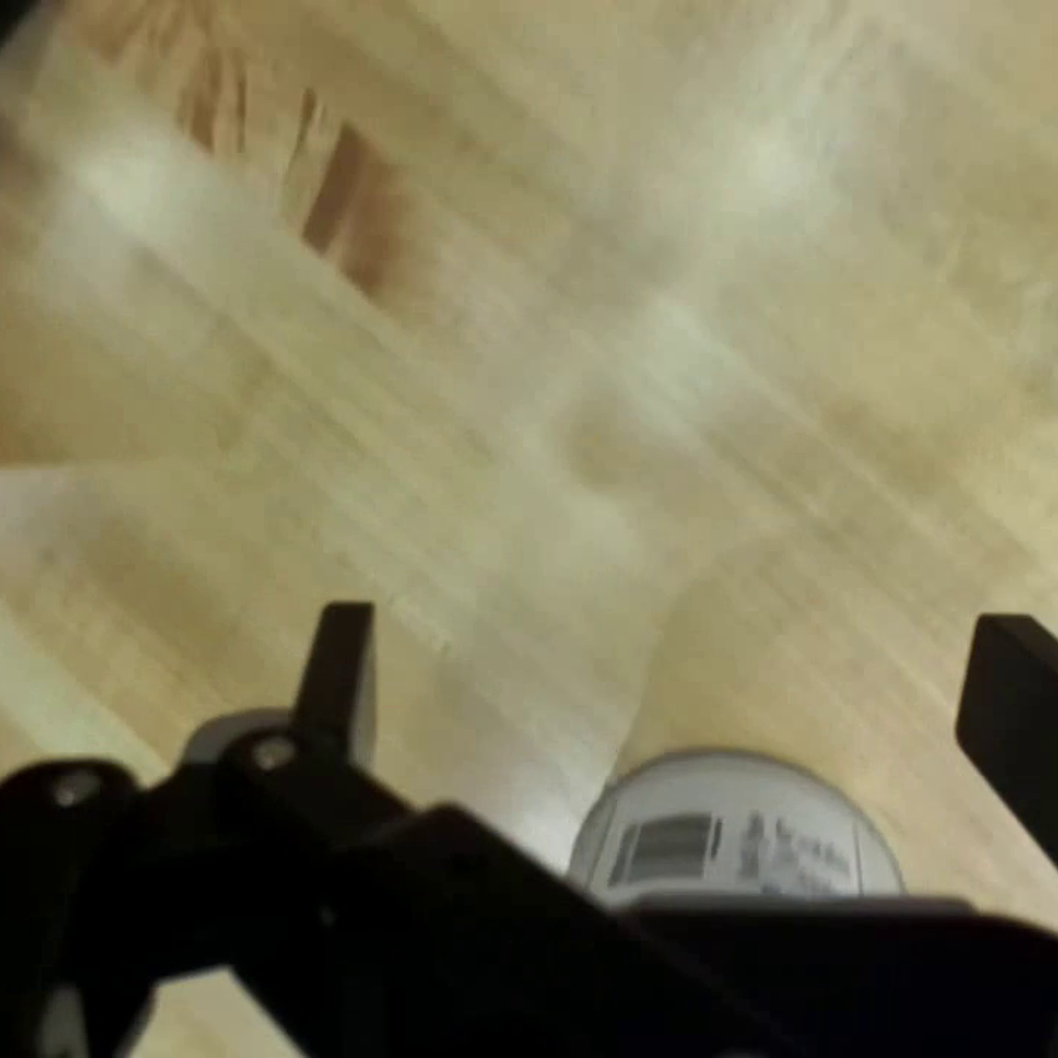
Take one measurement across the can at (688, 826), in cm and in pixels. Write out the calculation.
Physical size: about 6.1 cm
Endpoints: (580, 831), (868, 820)
Apparent size = sqrt((868 - 580)^2 + (831 - 820)^2) = 288 px
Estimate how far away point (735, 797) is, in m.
0.218
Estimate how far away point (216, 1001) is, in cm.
30.3
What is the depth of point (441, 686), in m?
0.260
